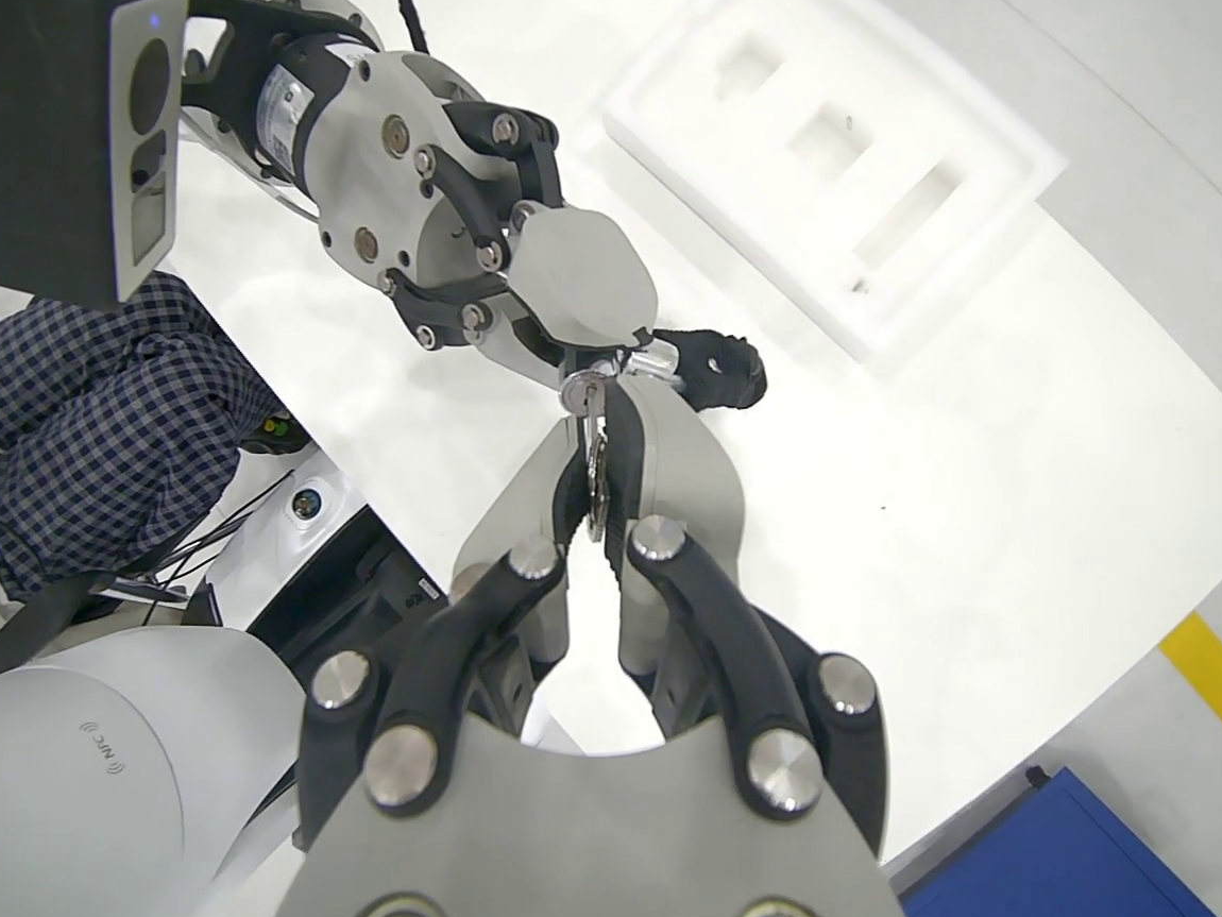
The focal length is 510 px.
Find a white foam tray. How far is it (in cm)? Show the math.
Location: (788, 107)
Endpoints: (737, 249), (924, 38)
Span in the image = √((924 - 737)² + (249 - 38)²) = 282 px
True span ≈ 21.3 cm
Distance = focal length · true span / span in the image = 510 · 21.3 / 282 = 38.5 cm
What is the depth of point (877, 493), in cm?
41.6
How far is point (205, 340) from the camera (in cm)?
69.1
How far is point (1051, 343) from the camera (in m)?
0.389
